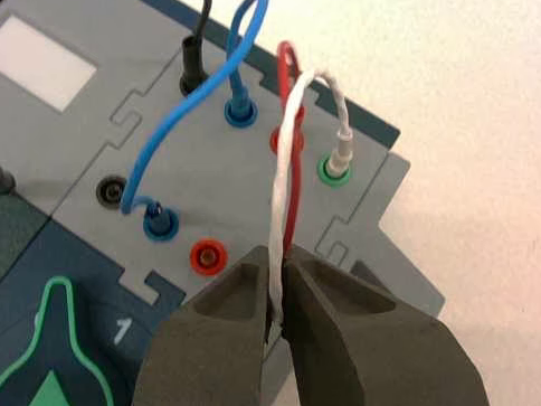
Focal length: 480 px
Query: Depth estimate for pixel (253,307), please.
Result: 0.095 m
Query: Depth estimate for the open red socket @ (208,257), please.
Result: 0.185 m
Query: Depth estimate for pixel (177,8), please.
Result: 0.209 m
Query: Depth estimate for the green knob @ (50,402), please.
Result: 0.151 m
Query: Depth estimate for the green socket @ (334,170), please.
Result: 0.190 m
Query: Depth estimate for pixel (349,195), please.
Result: 0.195 m
